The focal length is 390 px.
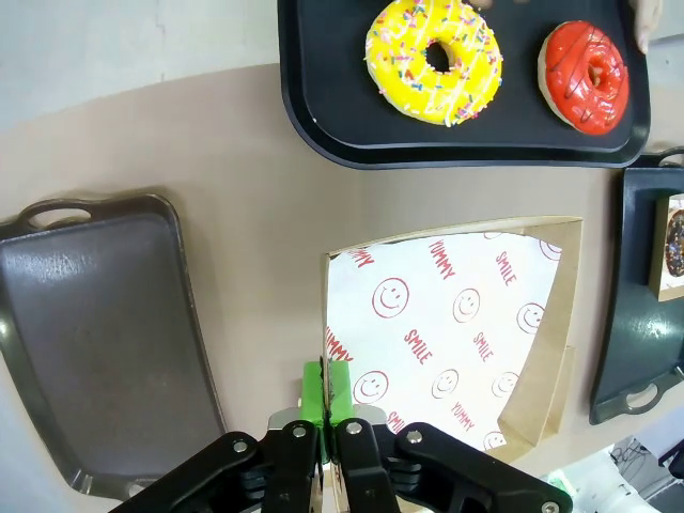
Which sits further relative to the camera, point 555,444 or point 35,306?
point 555,444

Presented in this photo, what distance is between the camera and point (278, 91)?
0.332 meters

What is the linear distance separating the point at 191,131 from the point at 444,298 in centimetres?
28.6

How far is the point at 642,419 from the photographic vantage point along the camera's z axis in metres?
0.518

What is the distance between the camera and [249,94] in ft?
1.085

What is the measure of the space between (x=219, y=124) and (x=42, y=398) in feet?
1.342

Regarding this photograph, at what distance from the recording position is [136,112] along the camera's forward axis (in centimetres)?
32.1

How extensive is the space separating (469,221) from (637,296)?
294mm

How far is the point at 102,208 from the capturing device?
1.071ft

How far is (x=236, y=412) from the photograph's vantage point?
0.410 m

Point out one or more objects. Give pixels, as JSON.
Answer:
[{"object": "yellow donut", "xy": [433, 60]}]

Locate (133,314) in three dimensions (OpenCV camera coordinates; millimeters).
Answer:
(-209, 52, 363)

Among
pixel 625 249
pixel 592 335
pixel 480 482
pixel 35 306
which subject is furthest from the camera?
pixel 592 335

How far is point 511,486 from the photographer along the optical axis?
0.072 meters

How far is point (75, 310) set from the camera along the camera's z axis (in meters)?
0.357

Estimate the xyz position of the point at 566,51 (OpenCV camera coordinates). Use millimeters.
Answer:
(173, -159, 222)

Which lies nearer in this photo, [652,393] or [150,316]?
[150,316]

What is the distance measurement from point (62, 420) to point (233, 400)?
250 mm
